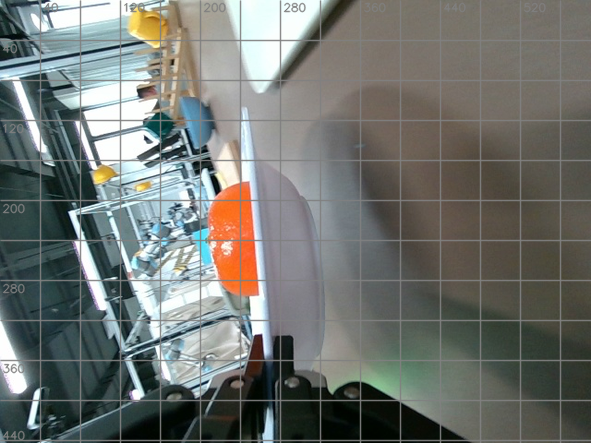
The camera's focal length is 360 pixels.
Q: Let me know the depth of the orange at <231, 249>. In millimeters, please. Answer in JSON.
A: {"result_mm": 199}
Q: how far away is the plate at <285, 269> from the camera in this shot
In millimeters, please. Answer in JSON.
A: {"result_mm": 165}
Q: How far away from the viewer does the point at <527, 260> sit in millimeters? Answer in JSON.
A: {"result_mm": 132}
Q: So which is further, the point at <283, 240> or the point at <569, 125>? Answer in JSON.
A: {"result": "point at <283, 240>"}
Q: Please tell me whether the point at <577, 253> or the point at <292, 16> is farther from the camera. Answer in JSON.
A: {"result": "point at <292, 16>"}
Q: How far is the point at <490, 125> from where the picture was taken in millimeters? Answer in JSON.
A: {"result_mm": 130}
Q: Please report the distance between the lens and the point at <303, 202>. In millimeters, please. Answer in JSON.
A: {"result_mm": 202}
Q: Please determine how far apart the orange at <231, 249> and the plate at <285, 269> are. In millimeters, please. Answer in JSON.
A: {"result_mm": 47}
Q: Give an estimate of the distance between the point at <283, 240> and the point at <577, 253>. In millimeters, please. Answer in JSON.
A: {"result_mm": 111}
